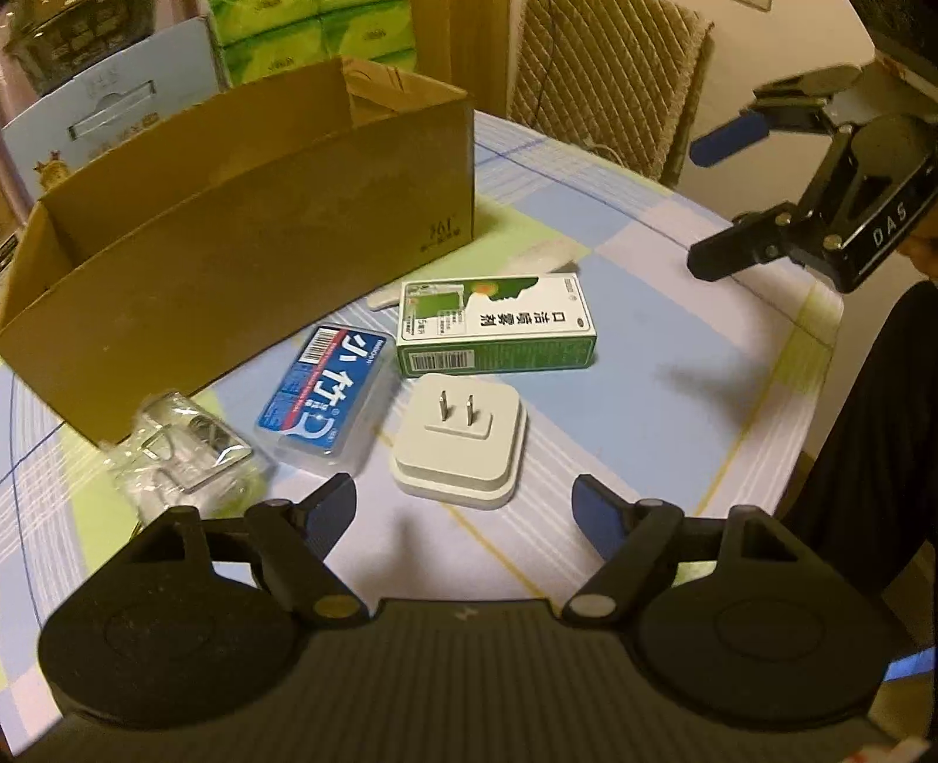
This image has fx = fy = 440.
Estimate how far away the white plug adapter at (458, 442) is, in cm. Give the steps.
Actual span ≈ 6.8 cm
Endpoints: (447, 501), (471, 377)
Span in pixels = √((471 − 447)² + (501 − 377)²) = 126 px
Distance from the camera = focal length × actual span ÷ span in pixels = 440 × 6.8 ÷ 126 = 23.7 cm
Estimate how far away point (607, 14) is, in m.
0.650
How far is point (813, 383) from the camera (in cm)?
27.1
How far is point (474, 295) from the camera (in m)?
0.279
